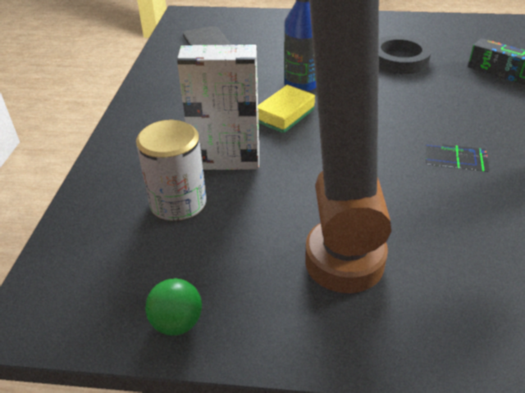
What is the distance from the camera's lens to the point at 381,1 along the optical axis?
9.879 ft

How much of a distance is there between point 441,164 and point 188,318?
437mm

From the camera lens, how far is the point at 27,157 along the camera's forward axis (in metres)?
1.958

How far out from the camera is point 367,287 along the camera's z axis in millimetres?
585

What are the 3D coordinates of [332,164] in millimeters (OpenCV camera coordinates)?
(66, -30, 498)

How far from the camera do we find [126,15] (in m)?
2.915

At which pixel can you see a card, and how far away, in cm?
(457, 156), 76.9 cm

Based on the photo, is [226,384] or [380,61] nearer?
[226,384]

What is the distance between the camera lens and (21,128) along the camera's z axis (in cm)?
210.4

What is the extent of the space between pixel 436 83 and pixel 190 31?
0.499m

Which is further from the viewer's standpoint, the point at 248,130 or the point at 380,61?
the point at 380,61

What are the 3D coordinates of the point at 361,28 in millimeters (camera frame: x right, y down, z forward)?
(75, -128, 404)

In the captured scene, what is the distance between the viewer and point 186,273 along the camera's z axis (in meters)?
0.614

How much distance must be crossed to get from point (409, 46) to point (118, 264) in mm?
695

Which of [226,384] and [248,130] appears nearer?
[226,384]

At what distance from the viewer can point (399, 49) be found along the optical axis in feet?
3.352

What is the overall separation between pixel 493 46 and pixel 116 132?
0.666 m

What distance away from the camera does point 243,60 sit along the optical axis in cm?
64.4
